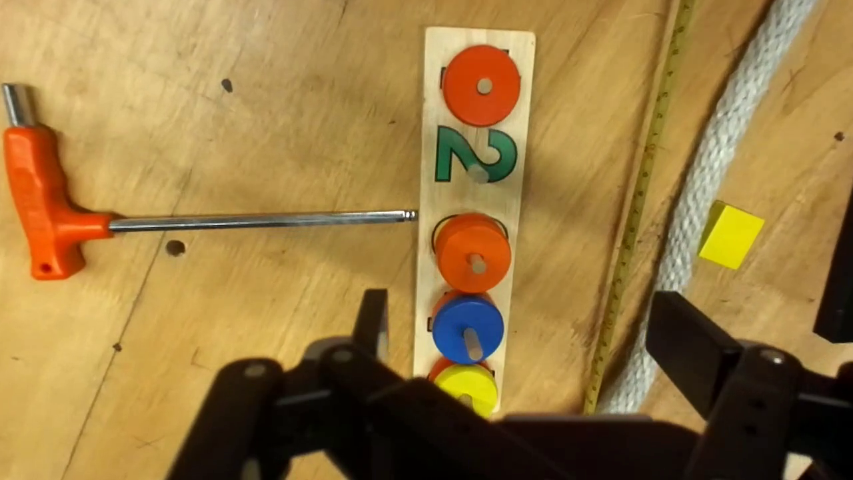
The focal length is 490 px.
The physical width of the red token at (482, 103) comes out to 1.4 inches.
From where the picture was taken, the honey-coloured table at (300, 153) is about 9.8 inches away.
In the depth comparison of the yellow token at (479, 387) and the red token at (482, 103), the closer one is the red token.
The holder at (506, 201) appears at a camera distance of 10.1 inches.
